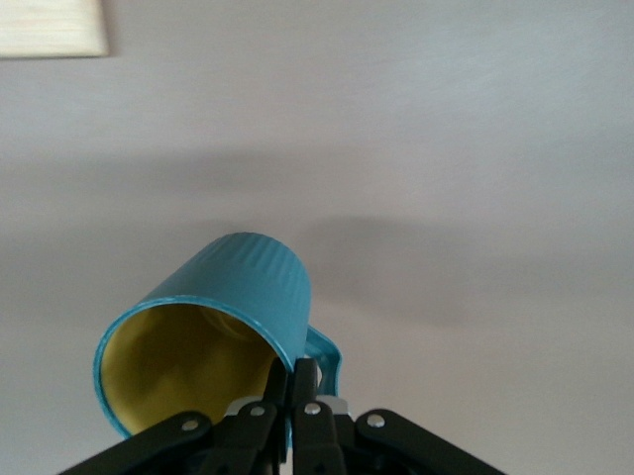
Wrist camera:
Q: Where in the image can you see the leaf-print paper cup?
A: no leaf-print paper cup visible
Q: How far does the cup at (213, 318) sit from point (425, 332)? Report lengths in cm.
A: 18.1 cm
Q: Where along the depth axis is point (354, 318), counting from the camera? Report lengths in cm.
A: 32.1 cm
